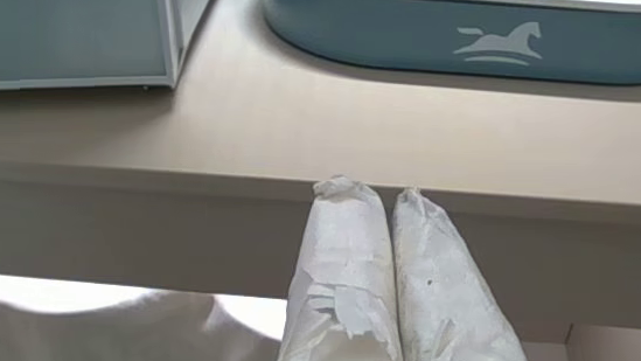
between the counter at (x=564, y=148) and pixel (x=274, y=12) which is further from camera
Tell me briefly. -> It would be pixel (x=274, y=12).
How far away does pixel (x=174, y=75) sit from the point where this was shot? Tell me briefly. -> Depth: 0.468 m.
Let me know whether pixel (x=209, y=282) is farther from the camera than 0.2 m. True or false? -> true
